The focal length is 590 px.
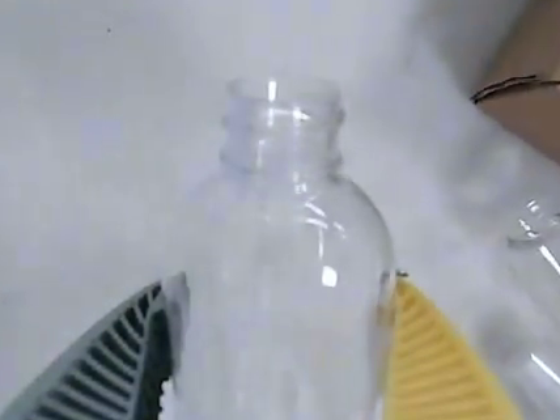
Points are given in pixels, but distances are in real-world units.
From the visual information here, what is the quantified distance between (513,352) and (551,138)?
3.25 inches

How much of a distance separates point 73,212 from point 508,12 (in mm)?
180

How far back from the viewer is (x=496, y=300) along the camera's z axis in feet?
0.752

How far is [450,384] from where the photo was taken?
100 mm

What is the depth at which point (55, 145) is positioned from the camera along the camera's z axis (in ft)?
0.692

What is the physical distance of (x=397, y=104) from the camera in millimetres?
225

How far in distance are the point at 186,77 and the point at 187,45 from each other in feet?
0.040

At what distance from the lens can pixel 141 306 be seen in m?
0.118

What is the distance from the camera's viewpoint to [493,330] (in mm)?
229

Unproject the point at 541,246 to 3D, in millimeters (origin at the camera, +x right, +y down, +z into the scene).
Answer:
(99, 14, 231)

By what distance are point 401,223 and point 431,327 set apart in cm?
11.4

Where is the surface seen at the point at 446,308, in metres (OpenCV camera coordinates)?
(0.063, 0.037, 0.227)

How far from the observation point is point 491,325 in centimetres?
22.9

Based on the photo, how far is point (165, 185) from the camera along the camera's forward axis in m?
0.216

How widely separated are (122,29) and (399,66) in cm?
10.4

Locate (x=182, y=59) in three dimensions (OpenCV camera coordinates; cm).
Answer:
(-3.6, -5.6, 21.6)

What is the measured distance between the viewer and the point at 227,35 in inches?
8.58
